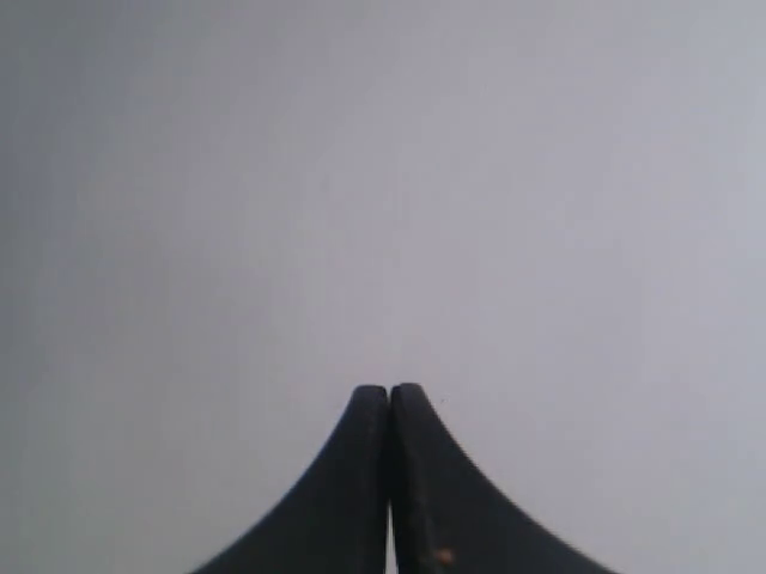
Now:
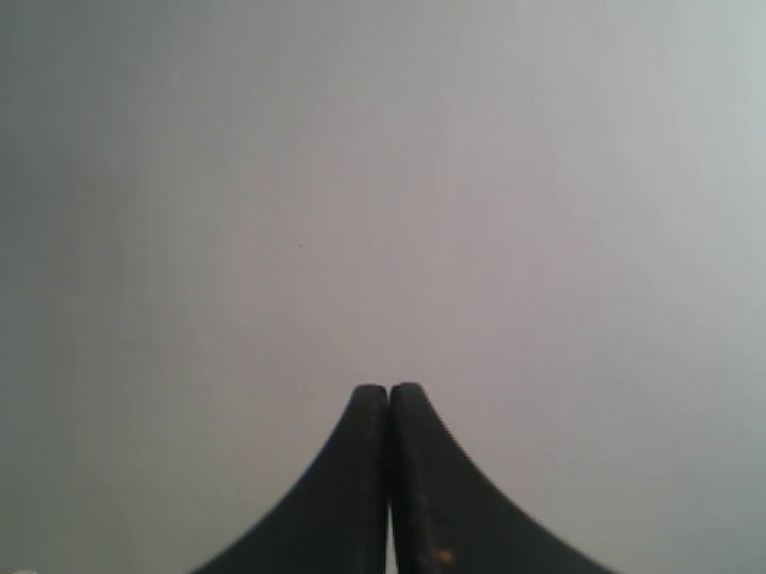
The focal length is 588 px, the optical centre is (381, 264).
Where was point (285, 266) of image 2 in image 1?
hidden
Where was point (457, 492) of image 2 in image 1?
on the gripper
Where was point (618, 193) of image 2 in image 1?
out of view
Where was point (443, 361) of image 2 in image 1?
out of view
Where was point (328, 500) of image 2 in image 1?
on the gripper
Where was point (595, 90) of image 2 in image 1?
out of view
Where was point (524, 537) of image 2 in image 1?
on the gripper
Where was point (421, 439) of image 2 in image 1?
on the gripper
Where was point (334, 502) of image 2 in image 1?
on the gripper
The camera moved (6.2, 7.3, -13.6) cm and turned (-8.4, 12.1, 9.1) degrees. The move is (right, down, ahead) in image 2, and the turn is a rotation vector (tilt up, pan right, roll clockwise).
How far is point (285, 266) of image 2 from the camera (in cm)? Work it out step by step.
Match in image 1: hidden, so can't triangulate
Depth ~ 46.8 cm
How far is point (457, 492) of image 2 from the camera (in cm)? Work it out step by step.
Match in image 1: it moves with the camera, so can't triangulate
Depth ~ 7.8 cm
